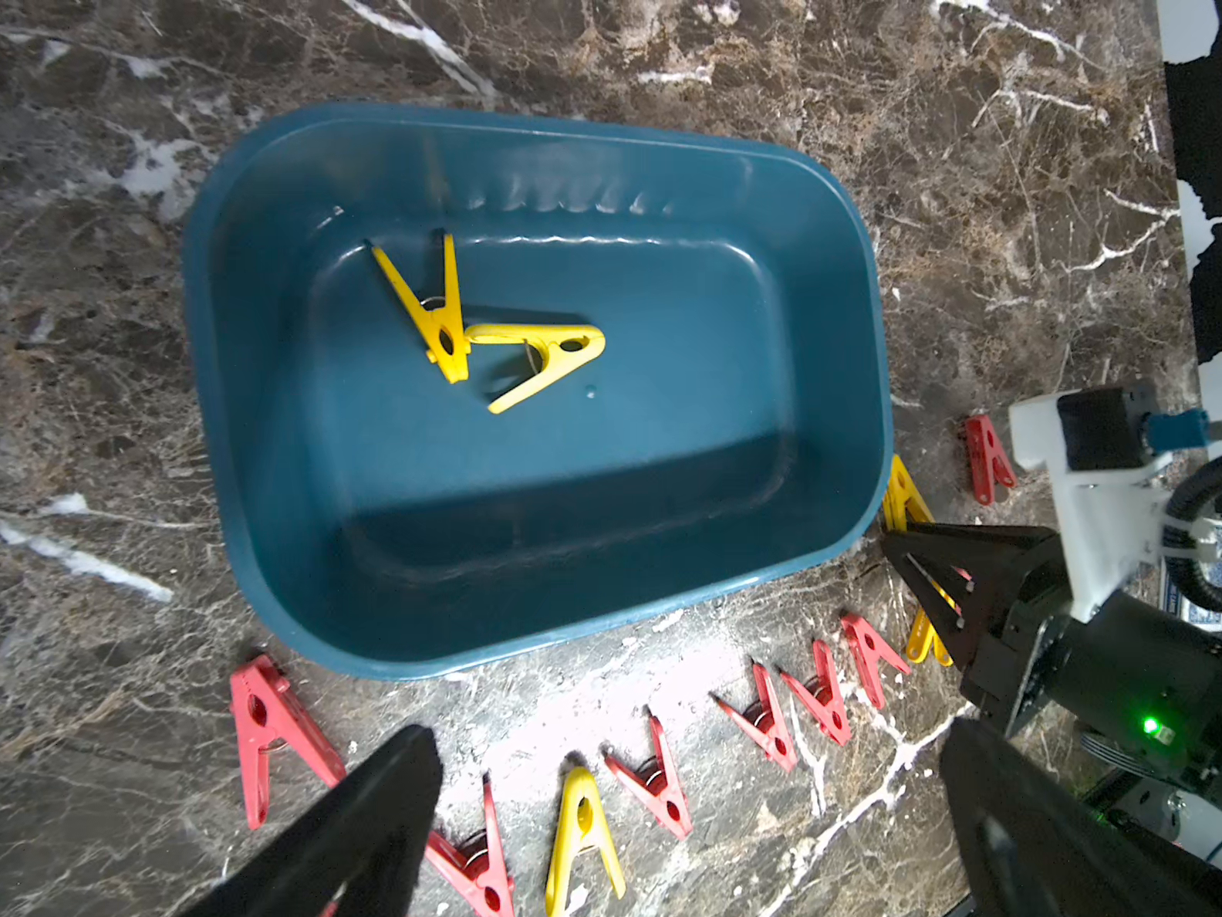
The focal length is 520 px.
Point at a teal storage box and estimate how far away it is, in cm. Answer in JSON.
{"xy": [678, 481], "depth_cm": 26.4}
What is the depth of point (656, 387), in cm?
26.0
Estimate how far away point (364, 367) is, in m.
0.209
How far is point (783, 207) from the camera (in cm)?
24.3
